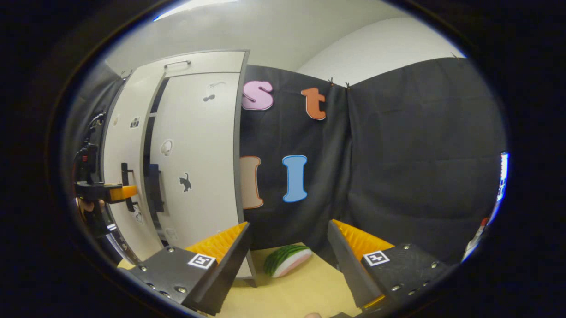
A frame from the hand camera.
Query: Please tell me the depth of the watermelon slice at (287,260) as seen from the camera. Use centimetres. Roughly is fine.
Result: Somewhere near 55 centimetres.
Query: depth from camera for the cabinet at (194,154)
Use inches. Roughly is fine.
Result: About 14 inches.
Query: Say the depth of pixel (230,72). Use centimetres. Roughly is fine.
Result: Roughly 40 centimetres from the viewpoint.
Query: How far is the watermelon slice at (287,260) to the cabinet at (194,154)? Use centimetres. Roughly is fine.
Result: approx 65 centimetres
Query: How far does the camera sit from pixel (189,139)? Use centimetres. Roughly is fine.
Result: The camera is 35 centimetres from pixel (189,139).
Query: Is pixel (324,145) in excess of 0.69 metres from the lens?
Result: Yes.
